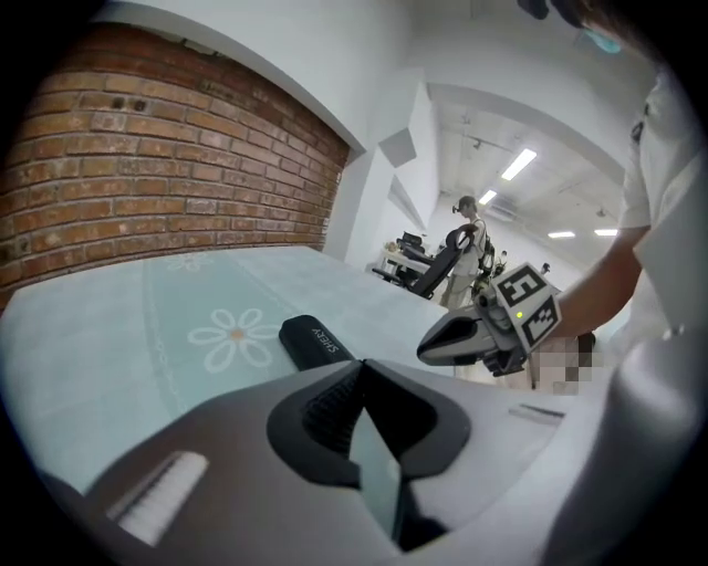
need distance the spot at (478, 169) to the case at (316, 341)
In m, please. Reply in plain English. The real-world distance between the spot at (478, 169) and the case at (316, 341) is approximately 4.9 m.
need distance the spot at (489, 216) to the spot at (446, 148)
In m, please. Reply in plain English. The real-world distance between the spot at (489, 216) and the spot at (446, 148) is approximately 2.6 m.
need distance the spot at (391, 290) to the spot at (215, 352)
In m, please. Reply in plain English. The real-world distance between the spot at (391, 290) and the spot at (215, 352) is approximately 0.6 m.
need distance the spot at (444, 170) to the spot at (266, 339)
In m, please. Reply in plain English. The real-world distance between the spot at (444, 170) and the spot at (266, 339) is approximately 5.3 m.
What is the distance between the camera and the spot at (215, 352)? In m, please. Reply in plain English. From where the picture was taken, the spot at (215, 352) is about 0.2 m away.
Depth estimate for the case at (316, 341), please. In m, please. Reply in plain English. In camera coordinates, the case at (316, 341) has a depth of 0.2 m.
